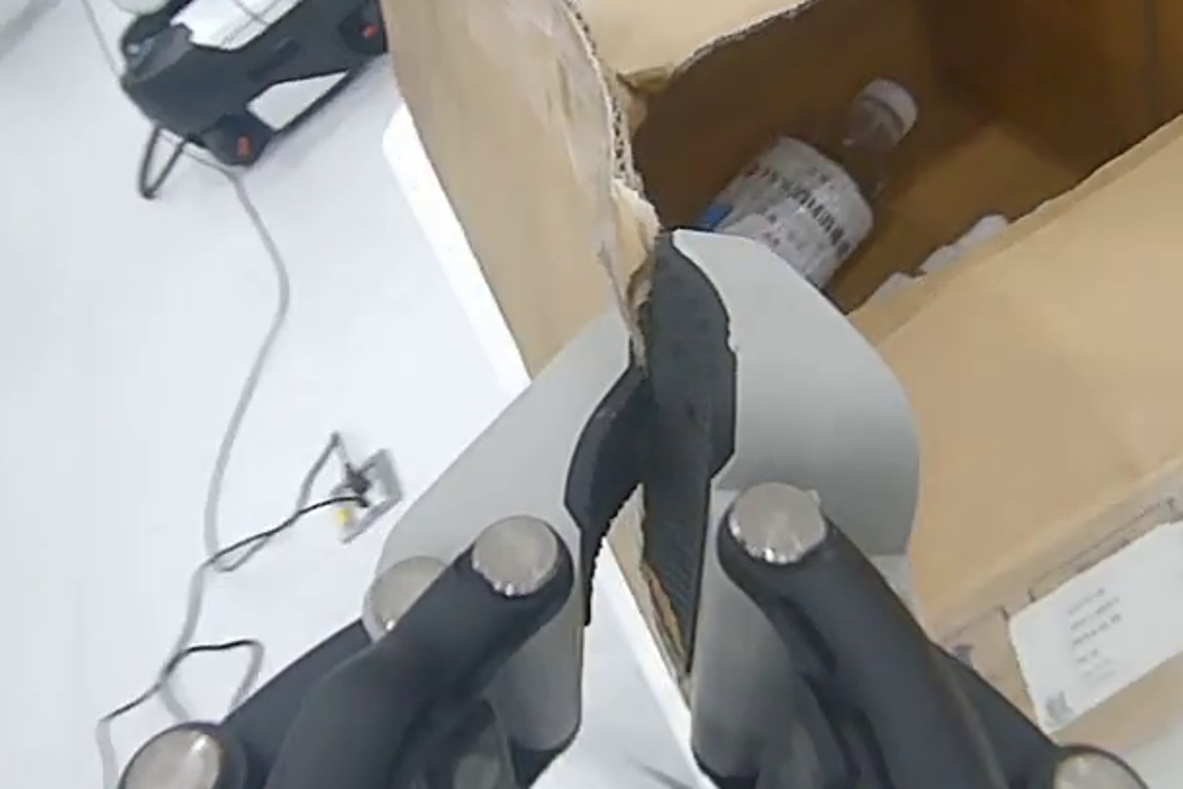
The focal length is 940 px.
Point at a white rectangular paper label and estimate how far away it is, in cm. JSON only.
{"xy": [1154, 599], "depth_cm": 19.7}
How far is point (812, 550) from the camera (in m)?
0.083
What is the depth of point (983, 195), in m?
0.428
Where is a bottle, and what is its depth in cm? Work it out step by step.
Location: (811, 199)
Opposite edges: (779, 138), (872, 226)
Apparent span = sqrt((872 - 779)**2 + (226 - 138)**2) = 128 px
Physical span ~ 5.3 cm
Distance = focal length * physical span / apparent span = 940 * 5.3 / 128 = 38.9 cm
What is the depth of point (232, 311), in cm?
193.7
